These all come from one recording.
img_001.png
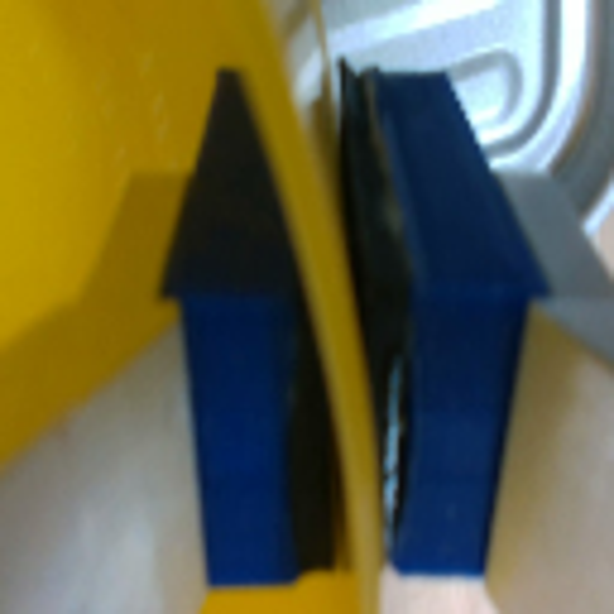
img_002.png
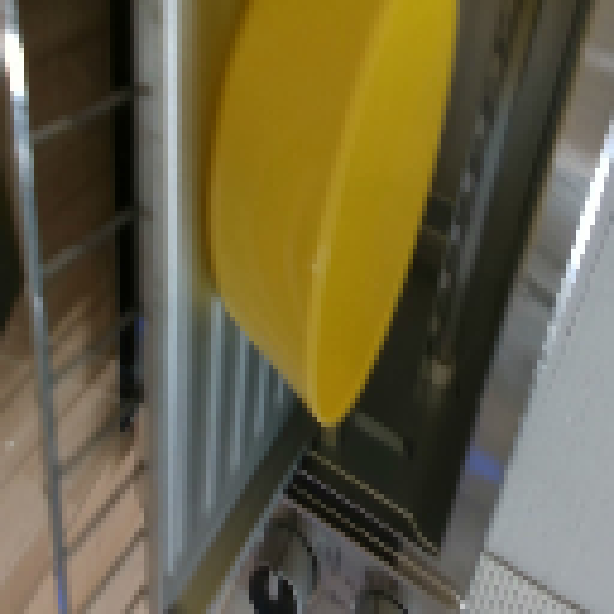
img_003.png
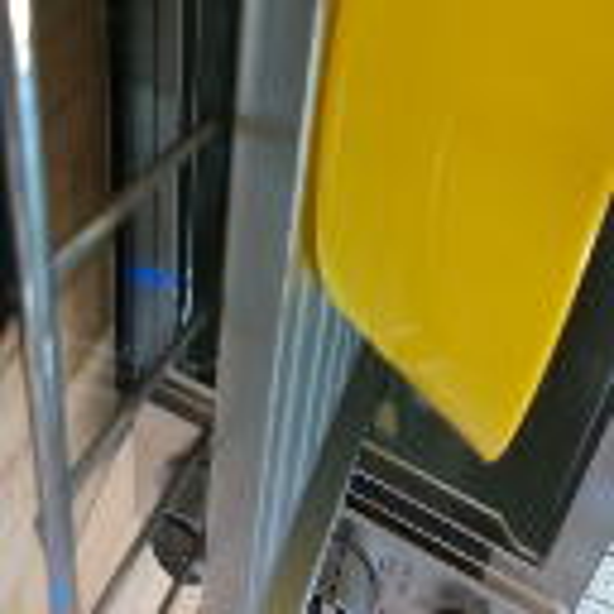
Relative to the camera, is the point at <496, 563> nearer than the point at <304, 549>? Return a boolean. false
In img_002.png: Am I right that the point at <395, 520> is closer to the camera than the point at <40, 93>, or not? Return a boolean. false
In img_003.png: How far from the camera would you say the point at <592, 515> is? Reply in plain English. It's about 23.2 cm away.
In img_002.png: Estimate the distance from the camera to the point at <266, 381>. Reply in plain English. I'd estimate 28.3 cm.
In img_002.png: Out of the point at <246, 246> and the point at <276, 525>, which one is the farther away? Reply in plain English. My answer is the point at <276, 525>.
